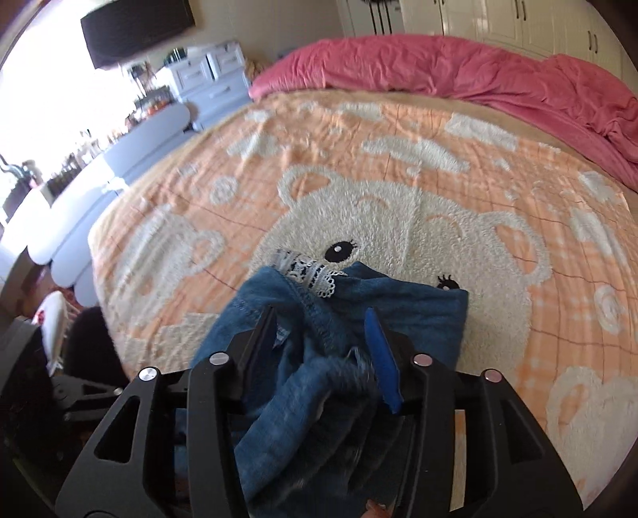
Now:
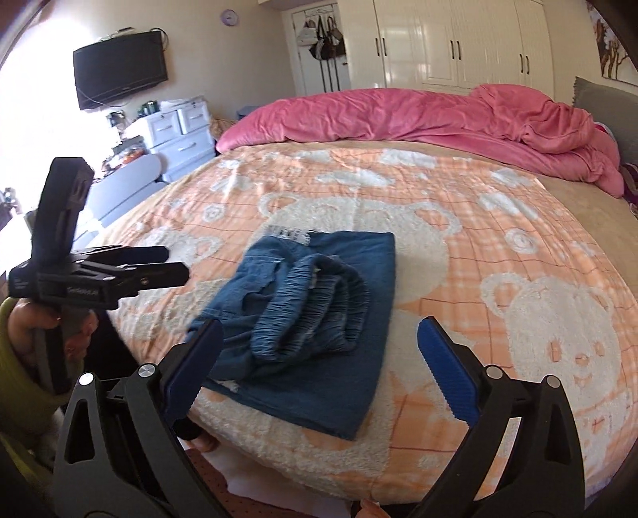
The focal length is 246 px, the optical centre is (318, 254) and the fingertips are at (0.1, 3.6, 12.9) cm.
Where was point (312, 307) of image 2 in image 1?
[313, 447]
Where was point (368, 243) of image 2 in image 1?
[425, 310]
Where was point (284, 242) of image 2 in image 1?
[296, 290]
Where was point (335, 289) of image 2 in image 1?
[353, 425]
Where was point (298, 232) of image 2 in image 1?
[319, 271]
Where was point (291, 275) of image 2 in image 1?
[290, 393]
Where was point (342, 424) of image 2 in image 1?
out of view
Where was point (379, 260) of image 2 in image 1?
[438, 348]
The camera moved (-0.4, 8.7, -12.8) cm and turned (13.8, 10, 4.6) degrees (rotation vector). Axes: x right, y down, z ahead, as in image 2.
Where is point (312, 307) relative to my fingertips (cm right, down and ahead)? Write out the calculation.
Match in image 1: (313, 447)
Lens distortion: too large to triangulate
Depth ≈ 19.8 cm
Right of the camera = (x − centre x) × depth ÷ focal length = (312 − 318) × 19.8 ÷ 246 = -0.5 cm
Down from the camera = (y − centre y) × depth ÷ focal length = (307 − 254) × 19.8 ÷ 246 = 4.3 cm
Offset = (right, down, depth) − fingertips = (-0.5, 4.3, 19.8) − (0.1, 3.6, 12.9) = (-0.6, 0.7, 6.9) cm
Between the fingers? no
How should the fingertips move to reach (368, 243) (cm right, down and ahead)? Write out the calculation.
Match in image 1: (425, 310)
Lens distortion: small
Corrected for the turn = (425, 310) rotated by (-13.8, -10, -4.6) degrees = (390, 364)
Parallax in y = 364 − 243 = 121 px
Pixels from centre = 364 − 254 = 110 px
Depth = (focal length × move down − pixels from centre × move ahead) ÷ parallax = (246 × 8.7 − 110 × (-12.8)) ÷ 121 = (2140.2 − (-1408)) ÷ 121 = 3548.2 ÷ 121 = 29.3 cm
Right of the camera = (x − centre x) × depth ÷ focal length = (368 − 318) × 29.3 ÷ 246 = 6.0 cm
Down from the camera = (y − centre y) × depth ÷ focal length = (243 − 254) × 29.3 ÷ 246 = -1.3 cm
Offset = (right, down, depth) − fingertips = (6.0, -1.3, 29.3) − (0.1, 3.6, 12.9) = (5.9, -4.9, 16.4) cm
Between the fingers? no
